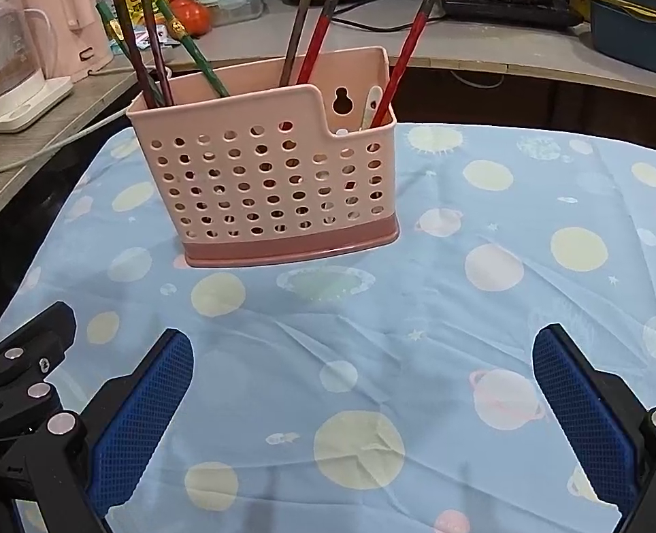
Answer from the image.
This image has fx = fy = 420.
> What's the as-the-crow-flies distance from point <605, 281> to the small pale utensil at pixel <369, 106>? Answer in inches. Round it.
9 in
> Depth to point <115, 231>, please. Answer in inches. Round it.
16 in
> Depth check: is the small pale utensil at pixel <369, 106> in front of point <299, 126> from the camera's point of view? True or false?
false
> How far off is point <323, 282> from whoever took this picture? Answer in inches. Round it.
13 in
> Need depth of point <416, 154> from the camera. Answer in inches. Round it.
17 in
